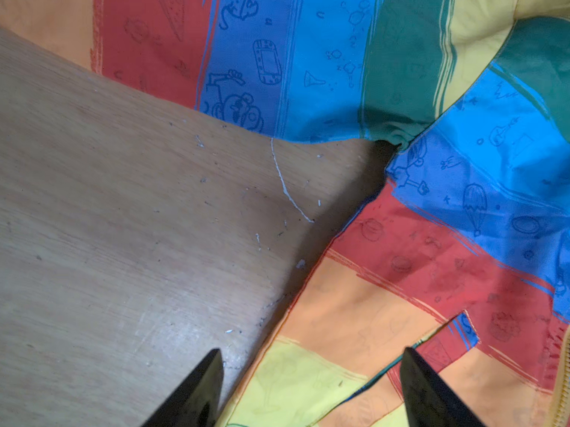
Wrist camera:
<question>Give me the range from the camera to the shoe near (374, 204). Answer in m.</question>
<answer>No shoe in this image</answer>
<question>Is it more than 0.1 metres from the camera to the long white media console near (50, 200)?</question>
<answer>No long white media console in view</answer>
